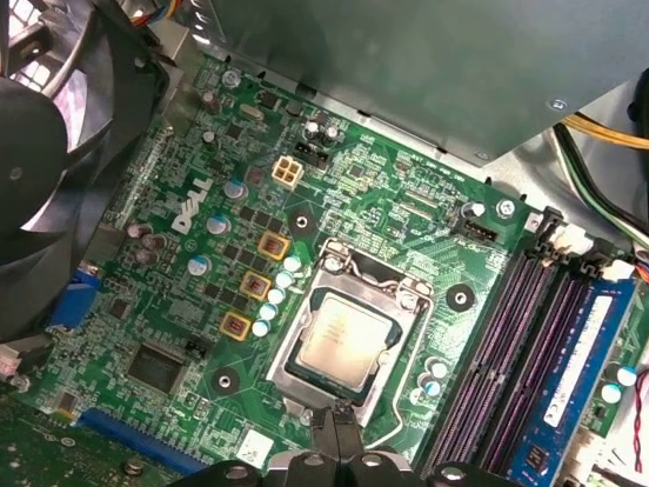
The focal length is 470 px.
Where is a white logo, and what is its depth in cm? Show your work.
Pixel: (195, 197)
Edge pixels: (179, 230), (203, 181)
Size in pixels = sqrt((203 - 179)^2 + (230 - 181)^2) = 55 px
True size: about 2.4 cm
Depth = focal length * true size / size in pixels = 470 * 2.4 / 55 = 20.5 cm
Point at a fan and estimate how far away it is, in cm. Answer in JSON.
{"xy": [22, 181], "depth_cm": 10.9}
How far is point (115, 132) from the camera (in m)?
0.147
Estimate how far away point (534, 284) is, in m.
0.196
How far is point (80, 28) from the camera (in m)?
0.123
